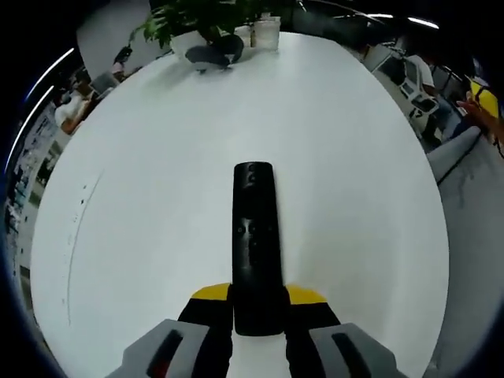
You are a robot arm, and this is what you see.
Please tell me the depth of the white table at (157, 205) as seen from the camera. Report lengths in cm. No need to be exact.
16
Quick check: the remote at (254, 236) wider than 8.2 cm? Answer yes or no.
No.
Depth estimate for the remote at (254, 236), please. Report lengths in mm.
128
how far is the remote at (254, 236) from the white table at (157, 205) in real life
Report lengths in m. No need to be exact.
0.12
